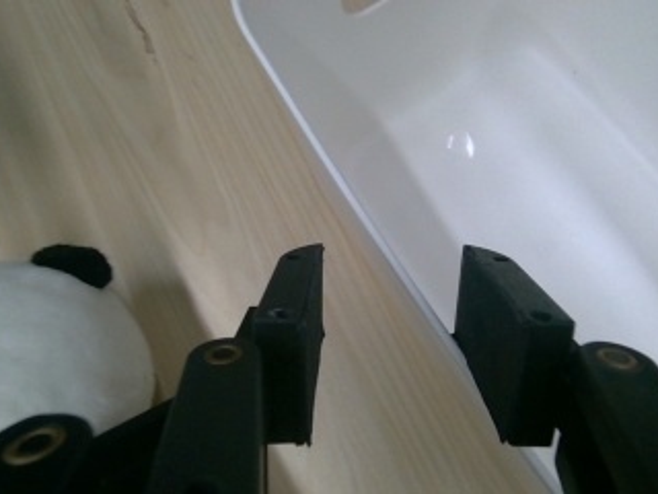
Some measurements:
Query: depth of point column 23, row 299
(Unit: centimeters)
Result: 19.0 cm
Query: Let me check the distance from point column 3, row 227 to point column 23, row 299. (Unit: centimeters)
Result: 13.4 cm
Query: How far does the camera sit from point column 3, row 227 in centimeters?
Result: 29.2 cm
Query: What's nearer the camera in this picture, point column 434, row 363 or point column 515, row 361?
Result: point column 515, row 361
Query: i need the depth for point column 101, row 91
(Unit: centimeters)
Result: 30.7 cm
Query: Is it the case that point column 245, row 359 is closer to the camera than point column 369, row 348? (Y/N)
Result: Y
